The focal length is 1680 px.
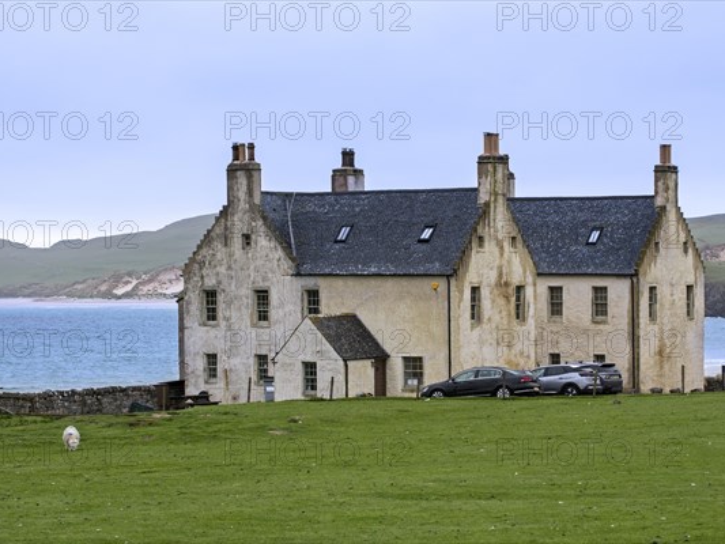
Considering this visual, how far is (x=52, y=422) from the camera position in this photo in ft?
185

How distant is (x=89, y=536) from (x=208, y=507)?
4.03 metres

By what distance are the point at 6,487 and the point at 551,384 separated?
112 ft

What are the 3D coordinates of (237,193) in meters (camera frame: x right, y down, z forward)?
(-5.84, -3.65, 78.17)

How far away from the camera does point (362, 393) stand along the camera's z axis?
72.9 metres

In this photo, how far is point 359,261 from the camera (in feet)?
254

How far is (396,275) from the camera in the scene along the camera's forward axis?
76130mm

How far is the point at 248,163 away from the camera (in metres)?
78.2

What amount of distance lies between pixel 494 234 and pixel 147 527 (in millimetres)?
46024

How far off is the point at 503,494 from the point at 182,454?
12.0 metres

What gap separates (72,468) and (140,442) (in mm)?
6321

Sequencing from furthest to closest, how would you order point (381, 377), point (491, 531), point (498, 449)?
point (381, 377), point (498, 449), point (491, 531)

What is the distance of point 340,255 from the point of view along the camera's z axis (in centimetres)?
7825

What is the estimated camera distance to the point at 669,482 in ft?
128

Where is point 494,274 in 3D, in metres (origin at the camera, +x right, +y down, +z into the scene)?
(6.11, 0.09, 77.64)

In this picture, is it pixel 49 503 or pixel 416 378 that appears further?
pixel 416 378

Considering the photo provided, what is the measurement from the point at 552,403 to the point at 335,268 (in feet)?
64.0

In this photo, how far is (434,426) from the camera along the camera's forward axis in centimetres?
5291

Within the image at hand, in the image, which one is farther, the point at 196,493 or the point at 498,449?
the point at 498,449

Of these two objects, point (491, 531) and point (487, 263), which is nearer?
point (491, 531)

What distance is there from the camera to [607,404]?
5931 cm

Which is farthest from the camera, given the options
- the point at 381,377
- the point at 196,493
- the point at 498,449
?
the point at 381,377

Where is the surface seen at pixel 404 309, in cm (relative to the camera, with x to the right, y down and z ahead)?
(191, 170, 7601)
